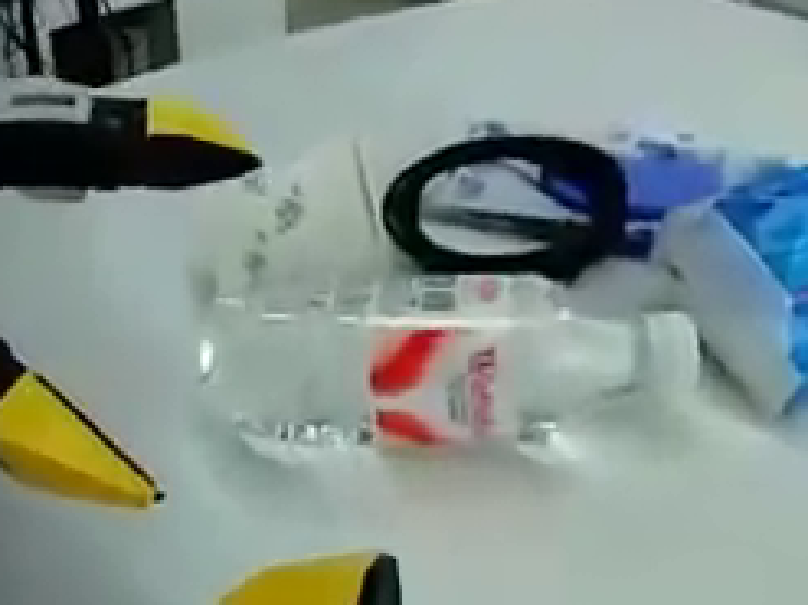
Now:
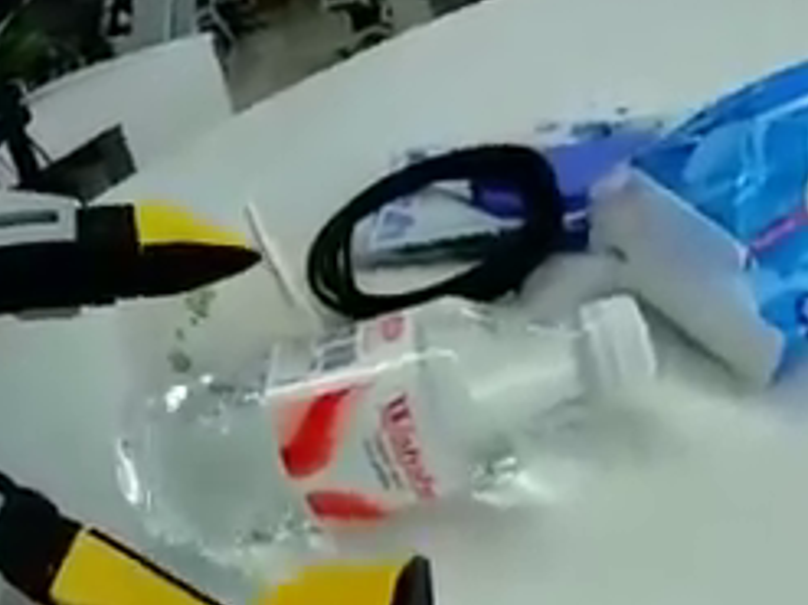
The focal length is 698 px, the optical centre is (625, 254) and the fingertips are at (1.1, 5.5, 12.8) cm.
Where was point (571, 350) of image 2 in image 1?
[632, 346]
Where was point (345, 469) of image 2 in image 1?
[422, 397]
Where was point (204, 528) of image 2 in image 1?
[256, 415]
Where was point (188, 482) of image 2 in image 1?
[257, 373]
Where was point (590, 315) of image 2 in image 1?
[654, 322]
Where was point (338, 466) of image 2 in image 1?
[418, 393]
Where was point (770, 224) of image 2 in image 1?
out of view
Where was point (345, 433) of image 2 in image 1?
[434, 368]
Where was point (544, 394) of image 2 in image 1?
[604, 377]
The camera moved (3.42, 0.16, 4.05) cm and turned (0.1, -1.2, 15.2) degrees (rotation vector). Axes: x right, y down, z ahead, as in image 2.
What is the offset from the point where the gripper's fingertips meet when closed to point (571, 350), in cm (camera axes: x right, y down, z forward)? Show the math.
Match in image 1: (632, 346)
Lens distortion: small
With the camera's turn undone = (632, 346) rotated by (-0.1, 1.2, -15.2) degrees = (671, 340)
Parallax in x = 671 - 571 = 100 px
Pixels from centre = 671 - 625 = 46 px
Depth = (focal length * move right - pixels from centre * move ahead) / parallax = (698 * 3.42 - 46 * 4.05) / 100 = (2387.16 - 186.3) / 100 = 2200.86 / 100 = 22.0 cm
Right of the camera = (x - centre x) * depth / focal length = (571 - 625) * 22.0 / 698 = -1.7 cm
Down from the camera = (y - centre y) * depth / focal length = (350 - 254) * 22.0 / 698 = 3.0 cm
Offset = (right, down, depth) - fingertips = (-1.7, 3.0, 22.0) - (1.1, 5.5, 12.8) = (-2.8, -2.5, 9.2) cm
Between the fingers? no
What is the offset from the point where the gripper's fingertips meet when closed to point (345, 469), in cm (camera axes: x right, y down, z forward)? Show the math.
Match in image 1: (422, 397)
Lens distortion: too large to triangulate
Depth ~ 19.3 cm
Right of the camera ~ -8.6 cm
Down from the camera ~ 6.6 cm
Offset = (right, down, depth) - fingertips = (-8.6, 6.6, 19.3) - (1.1, 5.5, 12.8) = (-9.7, 1.1, 6.5) cm
Between the fingers? no
